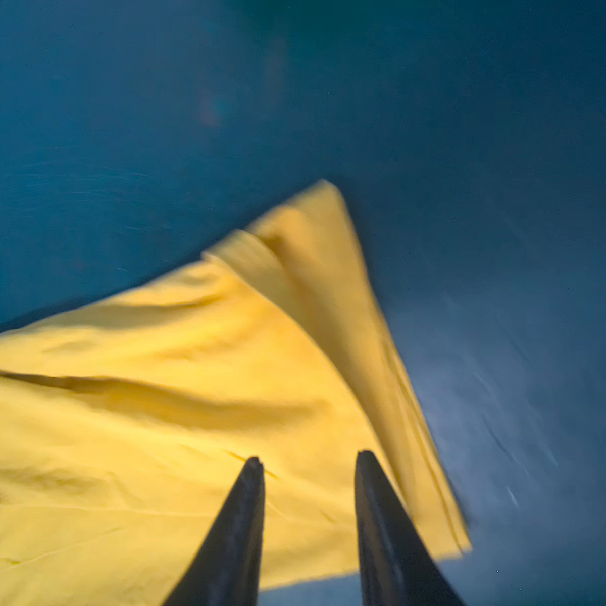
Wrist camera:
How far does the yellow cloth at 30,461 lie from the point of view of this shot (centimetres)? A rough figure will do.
25 cm.

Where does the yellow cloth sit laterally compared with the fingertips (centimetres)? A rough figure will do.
Left: 19 cm.

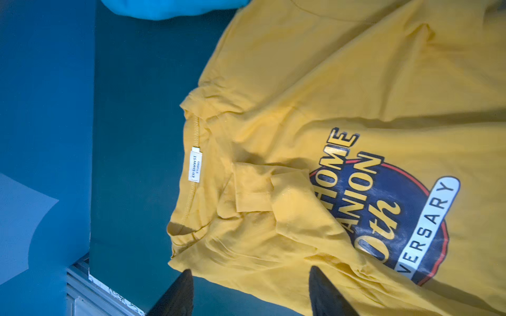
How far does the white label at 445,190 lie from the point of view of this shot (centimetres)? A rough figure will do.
17 cm.

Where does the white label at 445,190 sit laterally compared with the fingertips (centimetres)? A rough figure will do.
Right: 19 cm.

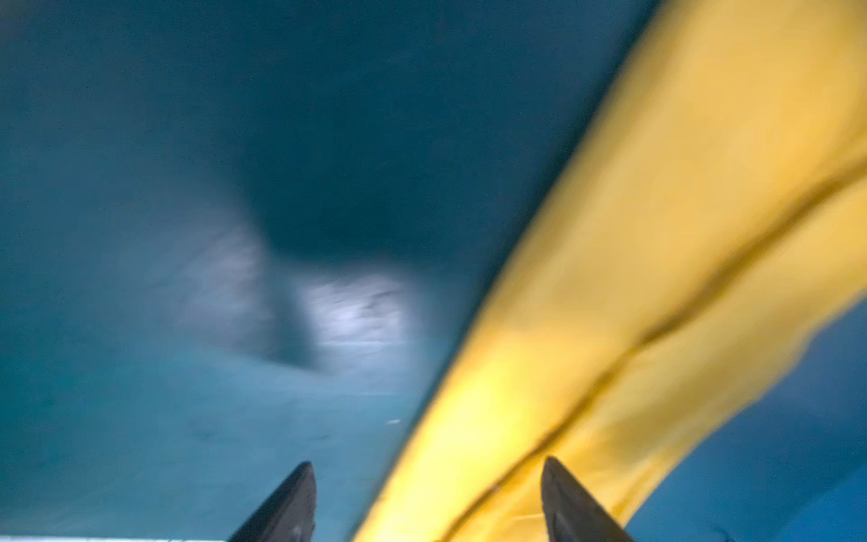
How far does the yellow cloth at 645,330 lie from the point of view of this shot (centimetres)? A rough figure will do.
15 cm.

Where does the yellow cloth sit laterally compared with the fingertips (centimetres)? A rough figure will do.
Right: 11 cm.

